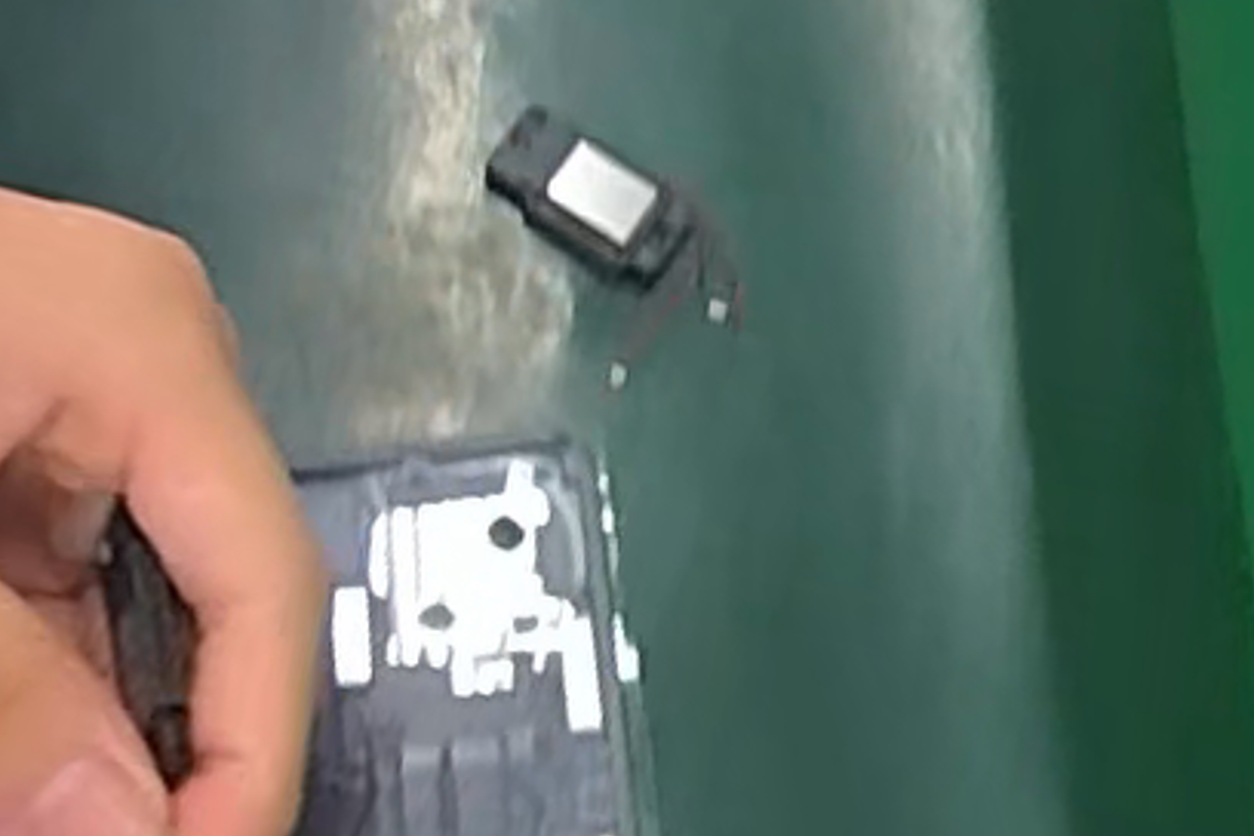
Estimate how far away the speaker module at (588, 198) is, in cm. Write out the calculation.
Endpoints: (500, 139), (676, 263)
Real span ≈ 4.2 cm
Apparent span = √((676 − 500)² + (263 − 139)²) = 215 px
Focal length ≈ 1810 px
Depth = focal length × real span ÷ apparent span = 1810 × 4.2 ÷ 215 = 35.4 cm
